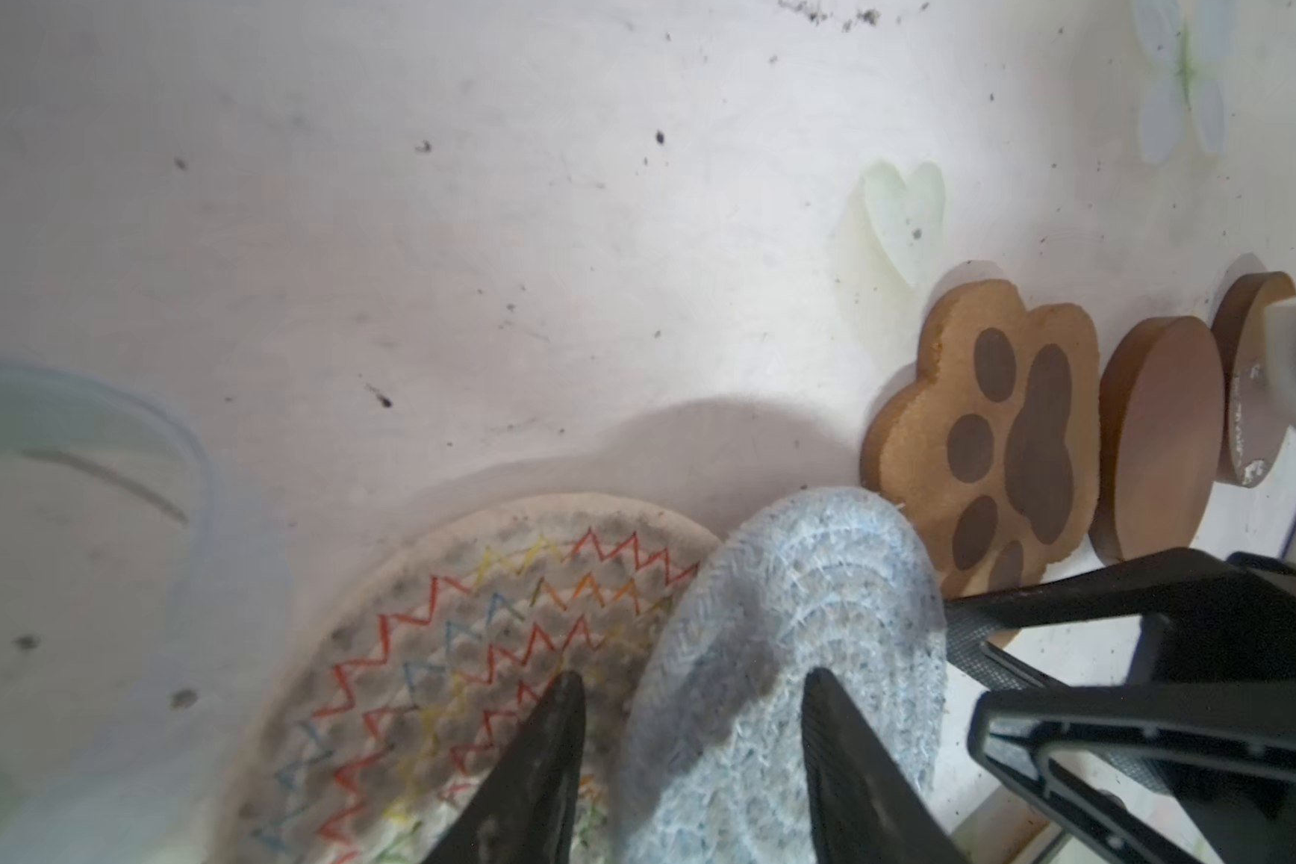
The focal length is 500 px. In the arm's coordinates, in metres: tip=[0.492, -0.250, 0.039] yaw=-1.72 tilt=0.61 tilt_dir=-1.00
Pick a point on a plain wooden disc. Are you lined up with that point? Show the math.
Plain wooden disc: pixel (1255, 424)
Where the gripper would land if lowered straight down: (682, 694)
Offset right in the image ≈ 0.347 m
Offset up in the image ≈ 0.033 m
Image right, in the arm's axes = (cos(yaw), sin(yaw)) = (cos(-1.72), sin(-1.72)) = (-0.149, -0.989)
Image up, in the arm's axes = (-sin(yaw), cos(yaw)) = (0.989, -0.149)
Move = offset right · image right + offset up · image up = 0.347 · (-0.149, -0.989) + 0.033 · (0.989, -0.149) = (-0.019, -0.348) m
New position = tip + move = (0.492, -0.250) + (-0.019, -0.348) = (0.473, -0.598) m
Length of the move = √((-0.019)² + (-0.348)²) = 0.349 m
Lined up (within 0.02 m)? 0.349 ≥ 0.02, so no
